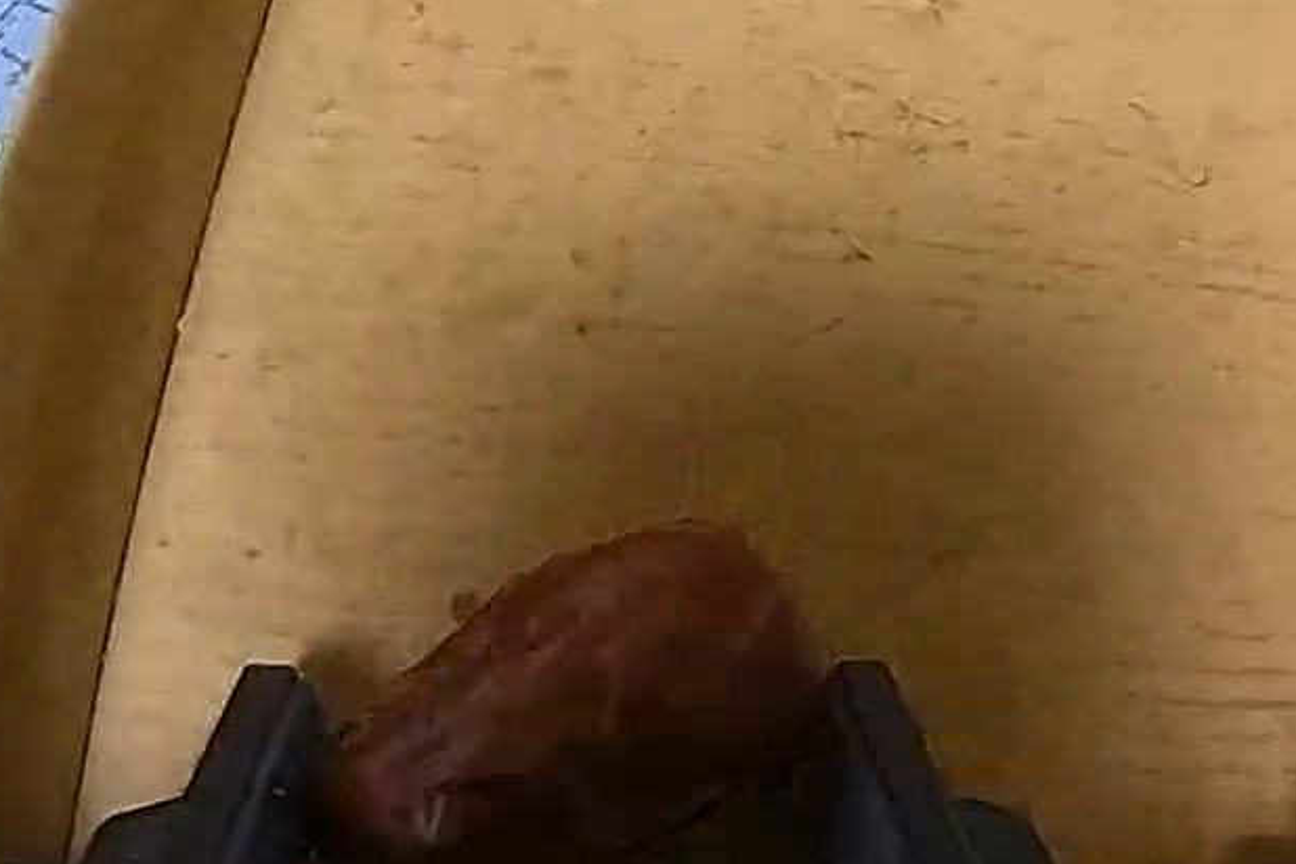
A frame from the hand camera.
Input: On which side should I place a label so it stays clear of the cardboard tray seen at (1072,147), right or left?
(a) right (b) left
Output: b
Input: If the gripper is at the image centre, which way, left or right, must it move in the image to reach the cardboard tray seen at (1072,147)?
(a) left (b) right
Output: b
